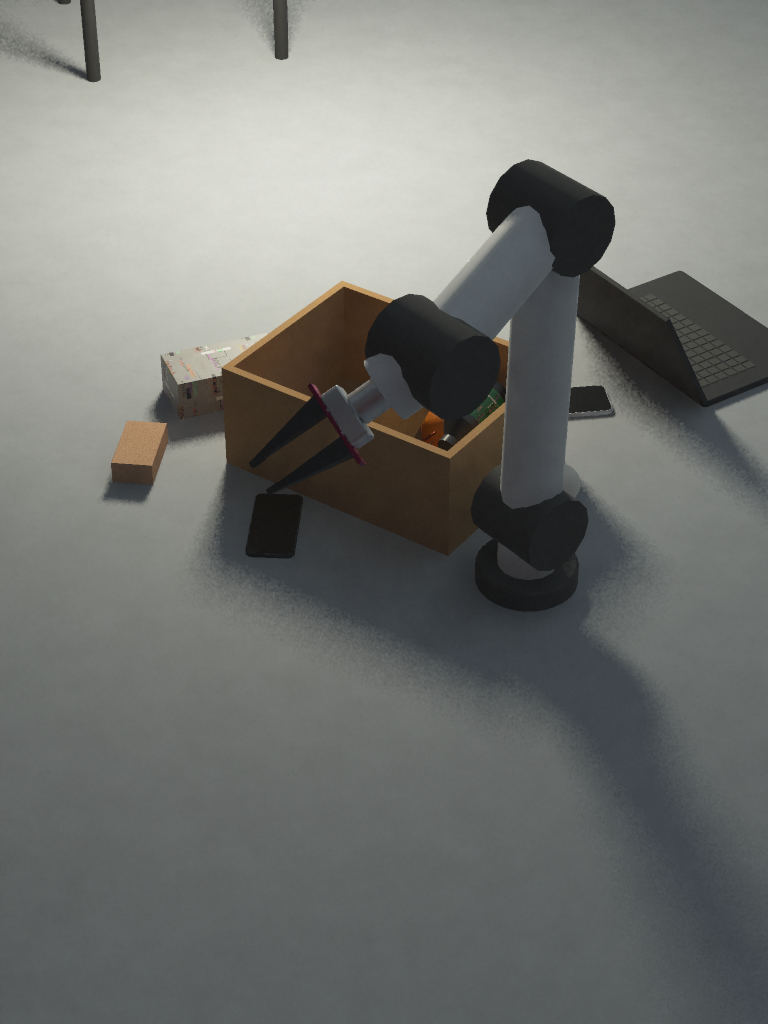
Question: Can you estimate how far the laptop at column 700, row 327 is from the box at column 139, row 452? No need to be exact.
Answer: ~3 feet

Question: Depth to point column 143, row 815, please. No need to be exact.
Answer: ~9 feet

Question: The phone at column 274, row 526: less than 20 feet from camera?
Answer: Yes

